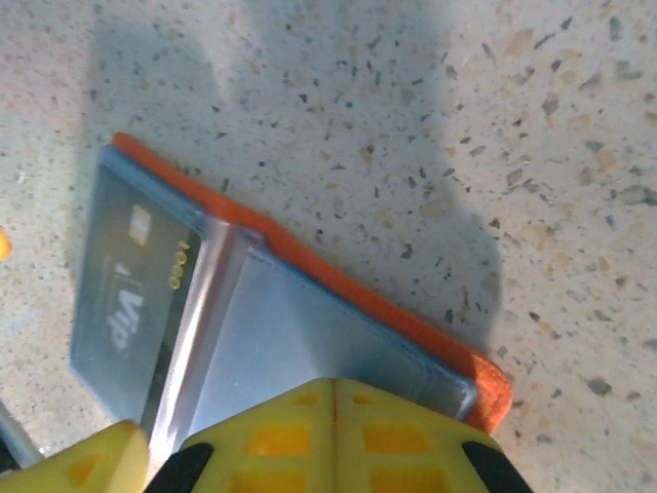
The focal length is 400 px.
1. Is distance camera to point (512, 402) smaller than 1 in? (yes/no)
no
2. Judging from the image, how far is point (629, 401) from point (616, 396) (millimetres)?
My estimate is 2 mm.
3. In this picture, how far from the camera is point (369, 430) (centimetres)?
Roughly 7.0 cm.
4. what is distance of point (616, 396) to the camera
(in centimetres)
Point (616, 396) sits about 7.6 cm away.
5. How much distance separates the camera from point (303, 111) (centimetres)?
It's 10.3 cm away.
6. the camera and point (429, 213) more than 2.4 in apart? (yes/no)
yes
